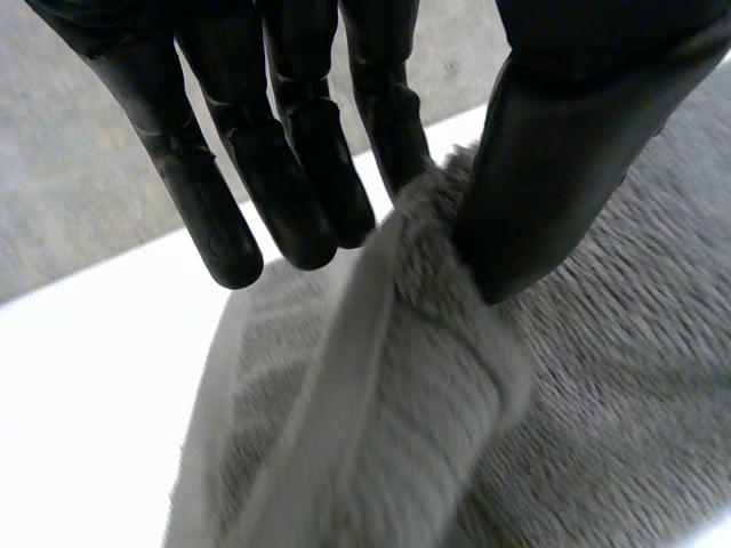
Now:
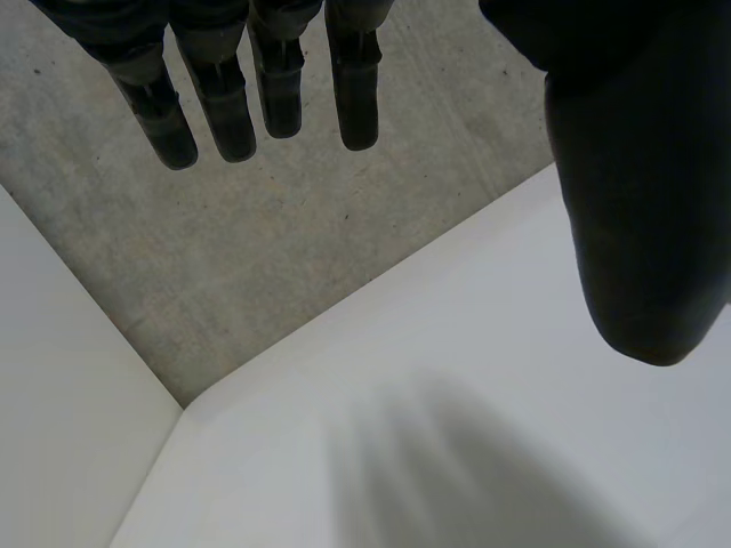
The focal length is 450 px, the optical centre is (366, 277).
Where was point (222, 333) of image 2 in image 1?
[34, 243]
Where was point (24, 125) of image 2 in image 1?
out of view
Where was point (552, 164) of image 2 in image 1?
hidden
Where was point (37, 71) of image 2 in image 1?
out of view
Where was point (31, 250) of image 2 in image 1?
out of view
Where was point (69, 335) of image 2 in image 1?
out of view
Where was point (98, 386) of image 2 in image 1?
out of view
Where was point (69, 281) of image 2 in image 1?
out of view
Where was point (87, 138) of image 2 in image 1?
out of view
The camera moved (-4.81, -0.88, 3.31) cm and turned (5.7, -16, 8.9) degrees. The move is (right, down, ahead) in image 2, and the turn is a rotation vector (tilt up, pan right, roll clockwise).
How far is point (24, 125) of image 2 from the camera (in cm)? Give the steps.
In image 1: out of view, so can't triangulate
Estimated depth ≈ 57.2 cm
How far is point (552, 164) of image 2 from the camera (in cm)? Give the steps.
In image 1: hidden, so can't triangulate
Estimated depth ≈ 67.3 cm
